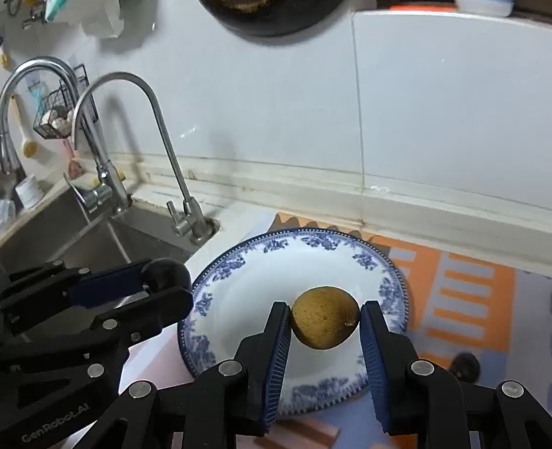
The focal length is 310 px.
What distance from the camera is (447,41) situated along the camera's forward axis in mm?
205

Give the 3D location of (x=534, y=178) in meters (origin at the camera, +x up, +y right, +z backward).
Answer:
(0.048, 0.254, -0.222)

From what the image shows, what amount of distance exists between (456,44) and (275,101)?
0.720ft

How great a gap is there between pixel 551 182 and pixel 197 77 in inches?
18.31

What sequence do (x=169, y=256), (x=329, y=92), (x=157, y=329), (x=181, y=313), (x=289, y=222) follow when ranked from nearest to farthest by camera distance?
(x=157, y=329)
(x=181, y=313)
(x=329, y=92)
(x=289, y=222)
(x=169, y=256)

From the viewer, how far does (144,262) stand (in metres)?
0.172

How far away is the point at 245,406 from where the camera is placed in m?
0.069

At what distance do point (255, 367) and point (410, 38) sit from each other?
11.24 inches

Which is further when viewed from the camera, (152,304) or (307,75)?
(307,75)

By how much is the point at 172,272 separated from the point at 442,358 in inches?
8.37

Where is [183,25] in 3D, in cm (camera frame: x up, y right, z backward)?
(27.8, -14.3, -35.5)

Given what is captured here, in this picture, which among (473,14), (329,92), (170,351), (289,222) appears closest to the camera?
(473,14)

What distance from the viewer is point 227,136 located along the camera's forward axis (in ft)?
1.438

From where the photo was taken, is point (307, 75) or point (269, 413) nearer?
point (269, 413)

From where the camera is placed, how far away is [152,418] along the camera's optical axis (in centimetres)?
6.1

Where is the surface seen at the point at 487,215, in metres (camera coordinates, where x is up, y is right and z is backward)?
(0.011, 0.222, -0.268)

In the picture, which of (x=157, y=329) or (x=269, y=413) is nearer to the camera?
(x=269, y=413)

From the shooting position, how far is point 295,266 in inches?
12.91

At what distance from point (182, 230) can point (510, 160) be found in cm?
40.5

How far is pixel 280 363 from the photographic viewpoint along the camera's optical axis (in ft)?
0.297

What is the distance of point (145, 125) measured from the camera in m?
0.550

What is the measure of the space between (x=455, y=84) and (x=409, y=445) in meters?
0.304

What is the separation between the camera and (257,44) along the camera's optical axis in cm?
31.8
